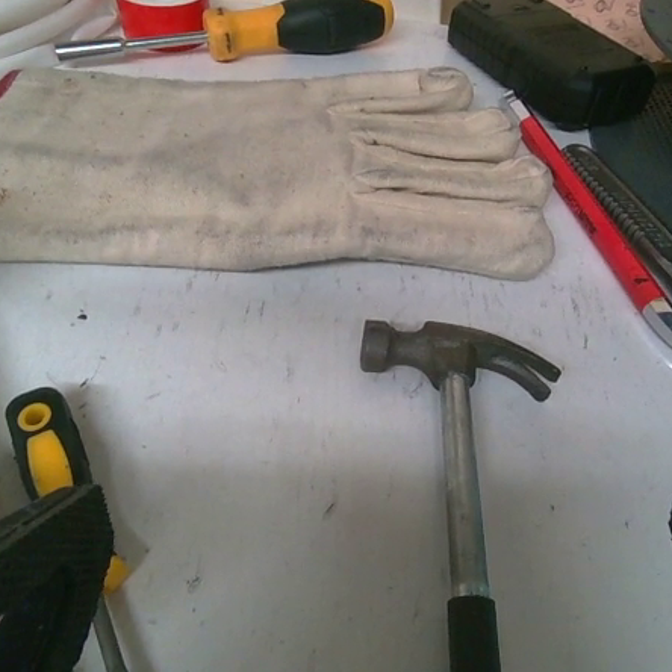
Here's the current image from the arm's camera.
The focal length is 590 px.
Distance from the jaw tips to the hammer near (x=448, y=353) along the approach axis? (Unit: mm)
94 mm
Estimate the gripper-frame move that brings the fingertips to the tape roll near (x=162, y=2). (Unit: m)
left: 0.125 m, then up: 0.077 m, then forward: 0.293 m
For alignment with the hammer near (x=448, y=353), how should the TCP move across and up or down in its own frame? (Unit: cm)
right: 2.1 cm, then down: 2.8 cm
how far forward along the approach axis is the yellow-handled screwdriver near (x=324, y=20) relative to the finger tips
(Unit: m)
0.289 m
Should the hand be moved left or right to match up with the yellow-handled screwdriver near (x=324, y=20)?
left
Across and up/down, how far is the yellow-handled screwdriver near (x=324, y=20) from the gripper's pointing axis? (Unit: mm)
left: 35 mm, then up: 68 mm
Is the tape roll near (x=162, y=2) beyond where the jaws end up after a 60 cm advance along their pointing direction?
no
